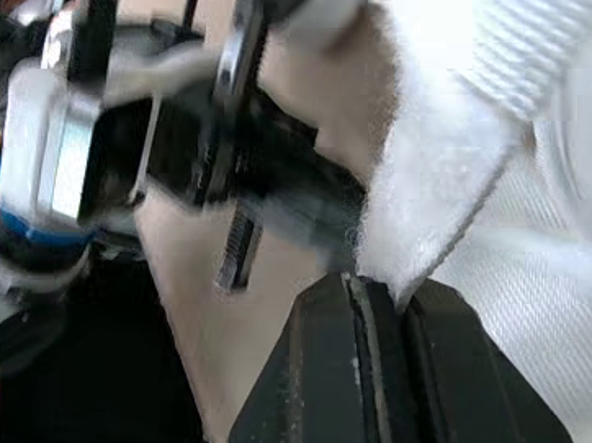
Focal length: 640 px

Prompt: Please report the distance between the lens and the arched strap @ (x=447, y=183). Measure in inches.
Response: Depth: 2.9 inches.

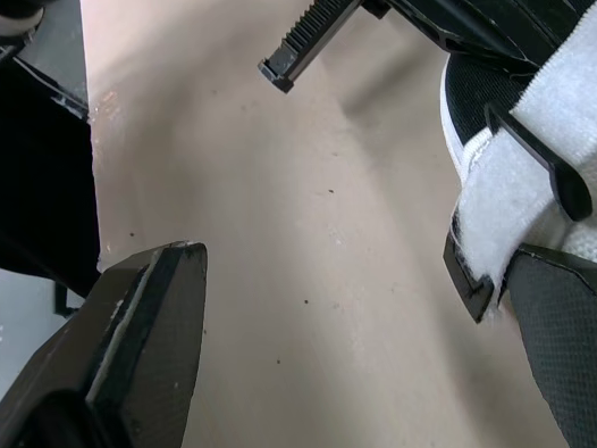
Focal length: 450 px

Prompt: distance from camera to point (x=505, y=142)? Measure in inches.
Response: Estimated at 3.5 inches.

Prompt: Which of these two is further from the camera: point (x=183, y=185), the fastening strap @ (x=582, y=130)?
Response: The farther one is point (x=183, y=185).

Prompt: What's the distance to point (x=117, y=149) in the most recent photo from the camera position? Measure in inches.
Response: That's 9.9 inches.

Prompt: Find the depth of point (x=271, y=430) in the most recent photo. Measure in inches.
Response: 5.7 inches from the camera.

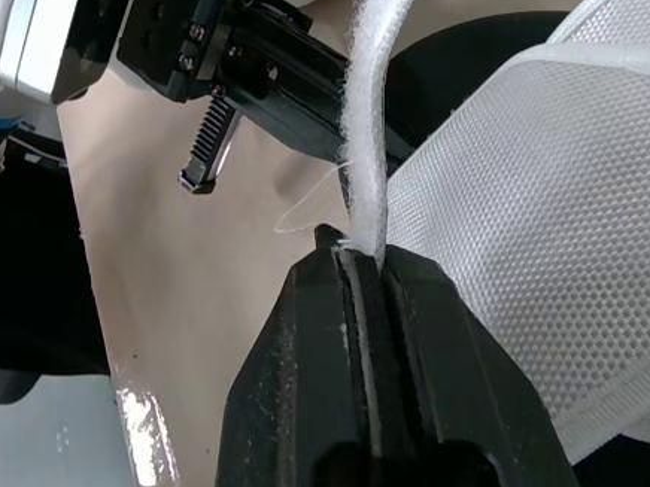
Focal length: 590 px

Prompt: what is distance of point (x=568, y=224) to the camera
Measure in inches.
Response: I'd say 4.8 inches.

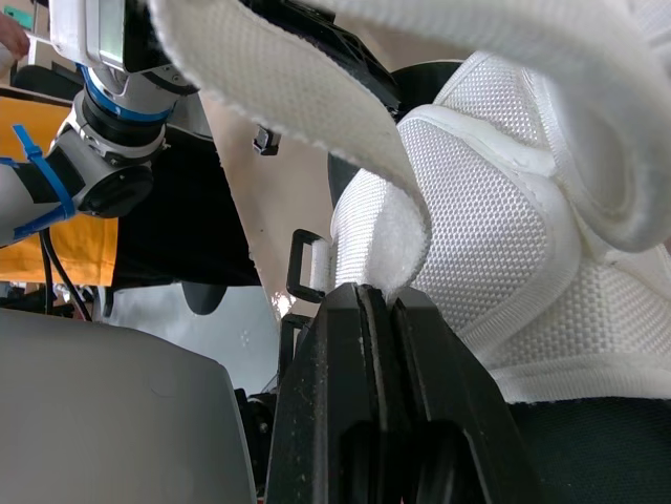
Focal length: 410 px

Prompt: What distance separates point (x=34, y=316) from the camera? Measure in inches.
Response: It's about 11.1 inches away.

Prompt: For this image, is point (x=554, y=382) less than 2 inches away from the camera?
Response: No

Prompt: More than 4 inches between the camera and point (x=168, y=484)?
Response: Yes

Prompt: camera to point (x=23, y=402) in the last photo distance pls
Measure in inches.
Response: It's 9.6 inches away.

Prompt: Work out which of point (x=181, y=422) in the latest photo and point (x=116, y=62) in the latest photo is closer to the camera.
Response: Point (x=116, y=62) in the latest photo is closest.

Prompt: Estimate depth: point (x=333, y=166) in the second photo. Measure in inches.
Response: It's roughly 6.8 inches from the lens.

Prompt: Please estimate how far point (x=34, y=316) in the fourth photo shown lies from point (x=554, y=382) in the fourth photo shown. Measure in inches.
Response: Best guess: 12.7 inches.

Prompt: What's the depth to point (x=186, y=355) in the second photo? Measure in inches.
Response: Around 3.1 inches.

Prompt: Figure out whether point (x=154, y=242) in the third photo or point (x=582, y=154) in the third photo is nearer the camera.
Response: That's point (x=582, y=154) in the third photo.

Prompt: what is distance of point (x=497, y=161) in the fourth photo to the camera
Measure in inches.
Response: The depth is 3.9 inches.

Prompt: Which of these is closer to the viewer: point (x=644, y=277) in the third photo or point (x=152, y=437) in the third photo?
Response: Point (x=644, y=277) in the third photo is closer.

